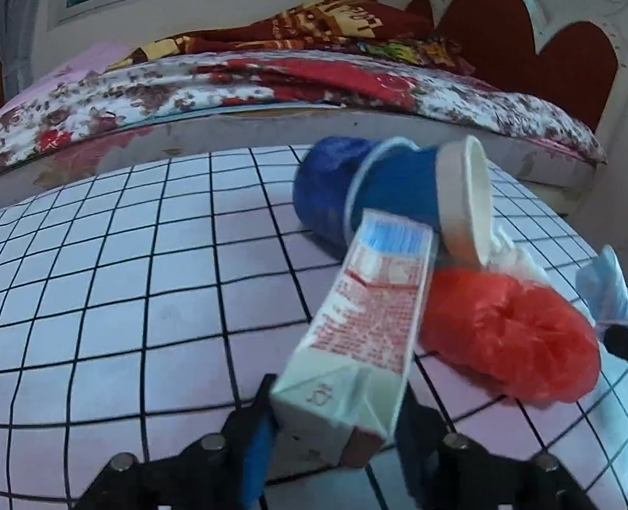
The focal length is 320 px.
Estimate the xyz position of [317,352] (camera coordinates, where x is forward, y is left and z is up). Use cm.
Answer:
(9.4, -0.1, -3.0)

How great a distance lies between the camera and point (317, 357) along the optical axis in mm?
92

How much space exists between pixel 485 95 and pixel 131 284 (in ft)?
2.279

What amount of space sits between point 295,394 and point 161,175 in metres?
0.282

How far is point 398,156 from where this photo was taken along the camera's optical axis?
15.4 centimetres

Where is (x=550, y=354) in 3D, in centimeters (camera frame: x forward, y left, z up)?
(10.4, -10.3, -4.0)

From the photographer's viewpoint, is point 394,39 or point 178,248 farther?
point 394,39

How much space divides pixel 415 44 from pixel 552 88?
0.564m

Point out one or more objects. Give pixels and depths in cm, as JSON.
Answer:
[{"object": "red-and-white carton", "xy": [368, 326], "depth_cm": 10.0}, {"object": "red plastic bag", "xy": [506, 337], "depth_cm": 11.3}, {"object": "white black-gridded cloth", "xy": [83, 311], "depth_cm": 15.4}]

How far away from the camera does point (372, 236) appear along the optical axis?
137 mm

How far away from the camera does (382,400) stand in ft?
0.263

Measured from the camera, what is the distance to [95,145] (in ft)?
1.032

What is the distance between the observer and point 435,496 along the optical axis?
56 mm

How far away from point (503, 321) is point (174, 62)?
1.441 ft

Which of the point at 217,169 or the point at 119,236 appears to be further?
the point at 217,169

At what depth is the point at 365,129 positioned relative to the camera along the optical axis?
0.426m

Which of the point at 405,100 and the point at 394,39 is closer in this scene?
the point at 405,100

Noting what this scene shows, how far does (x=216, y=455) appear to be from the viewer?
6.6 cm
